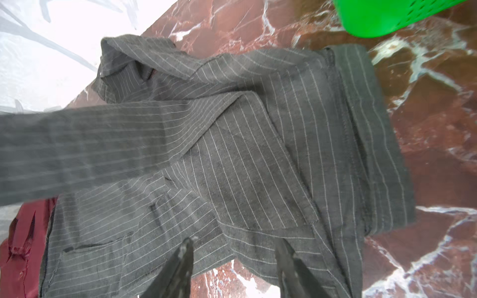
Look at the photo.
If the camera swivels sideways, in which direction, left or right, does the green basket at 370,18 get centred before it is lost?
=> right
If this photo were rotated 360 degrees, which side would the green basket at 370,18 be on, right or left?
=> right
